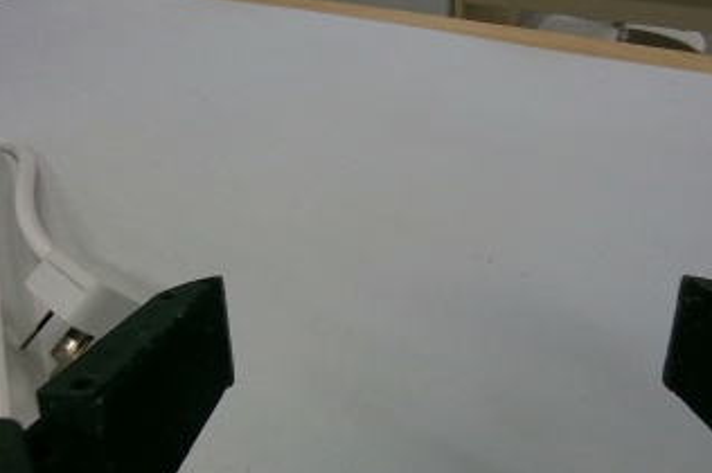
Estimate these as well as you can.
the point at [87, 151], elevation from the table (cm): 0
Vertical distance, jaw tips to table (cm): 6
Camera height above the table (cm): 14
